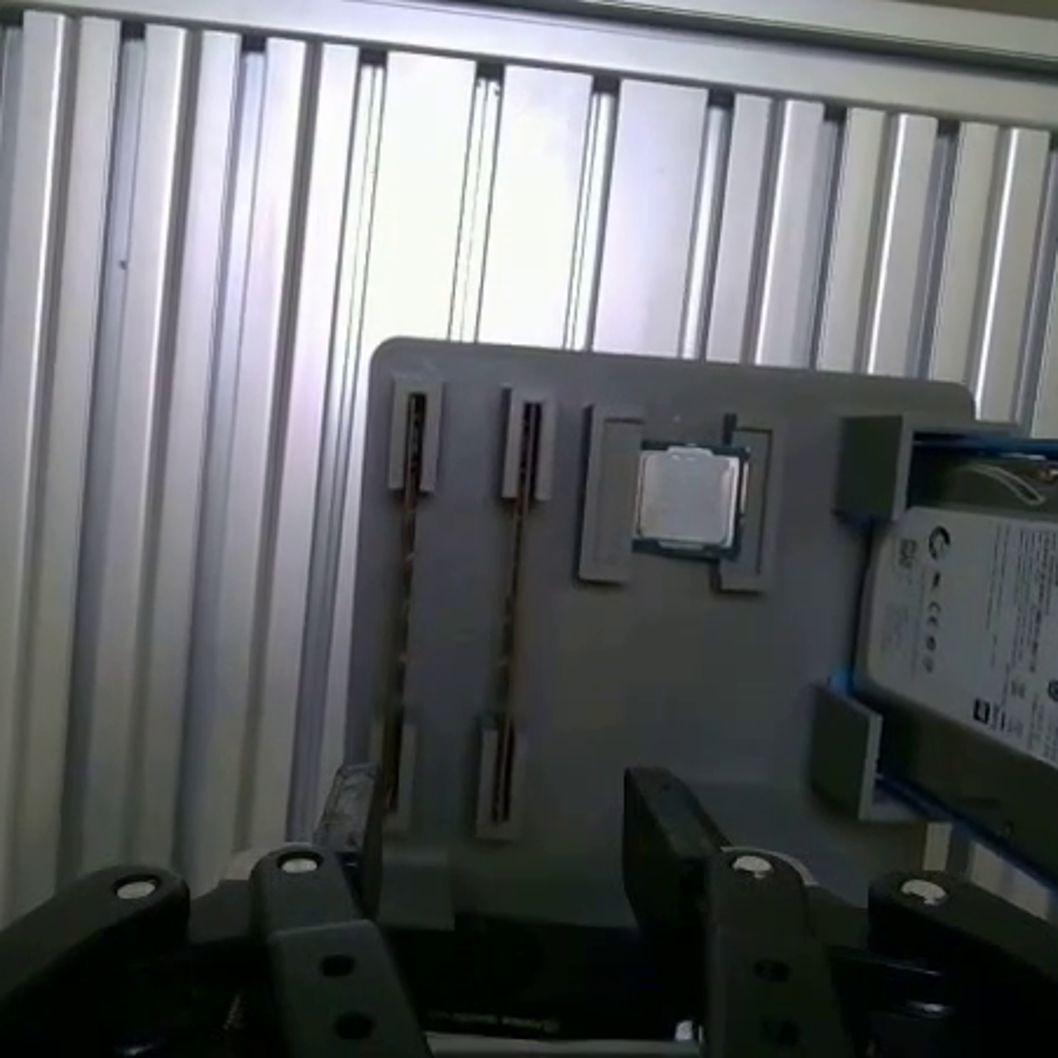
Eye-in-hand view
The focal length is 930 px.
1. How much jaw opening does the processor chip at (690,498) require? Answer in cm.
Approximately 3.3 cm
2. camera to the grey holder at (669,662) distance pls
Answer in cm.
Approximately 31.4 cm
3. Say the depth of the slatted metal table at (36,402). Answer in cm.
Approximately 30.8 cm
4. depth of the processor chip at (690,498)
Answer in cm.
Approximately 30.2 cm
